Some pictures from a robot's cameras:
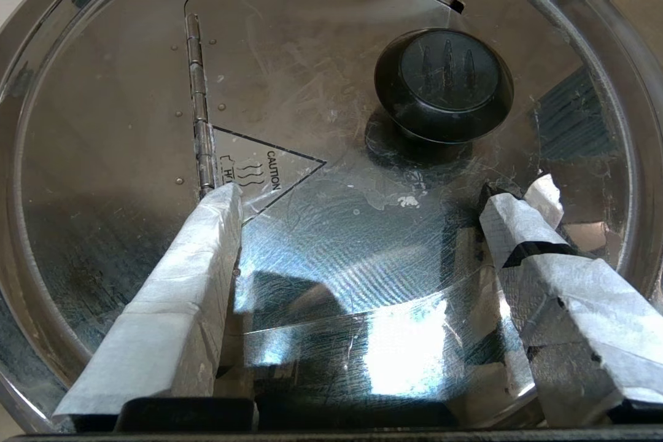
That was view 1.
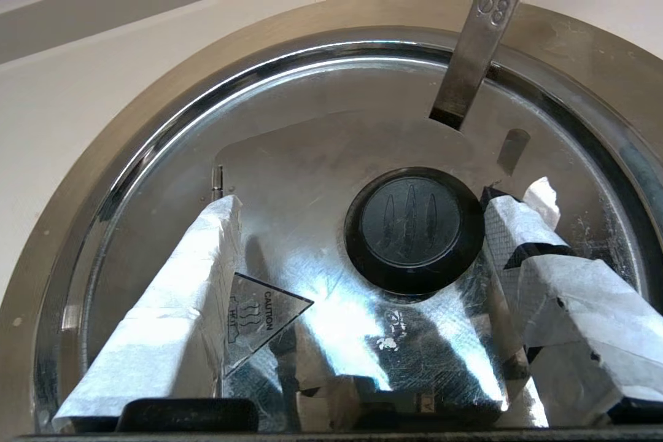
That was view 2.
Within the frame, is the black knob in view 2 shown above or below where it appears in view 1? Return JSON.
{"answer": "below"}
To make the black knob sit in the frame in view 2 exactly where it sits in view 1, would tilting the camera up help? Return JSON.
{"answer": "no"}
